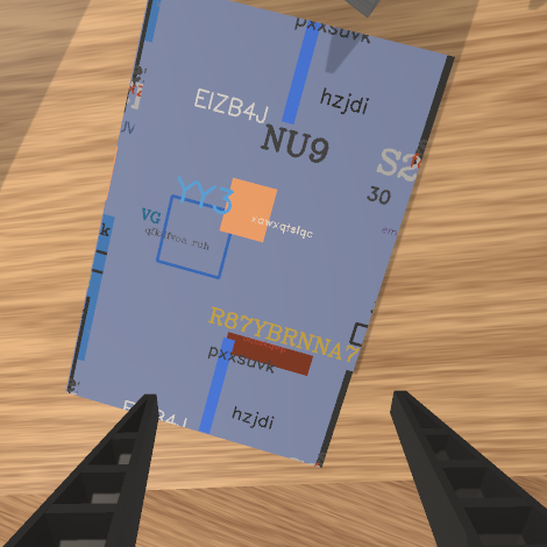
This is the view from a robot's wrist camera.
Is pixel (236, 37) to the gripper's left or to its right?
It's left for pixel (236, 37).
Is pixel (197, 218) to the gripper's left or to its right?
It's left for pixel (197, 218).
Is pixel (241, 329) to the gripper's left or to its right?
It's left for pixel (241, 329).
The book @ (251, 220) — how much sideways and how much up or down to line up? A rough figure will do.
Just 5 mm to the left and 22 mm up.
If the hand keeps moving straight where it points, how far until the fingertips are level with the book @ (251, 220)? A rough figure will do.
109 mm ahead.
How should the TCP move vertically in its camera image, up or down, to point straight at pixel (236, 37)?
Up, in the camera frame.
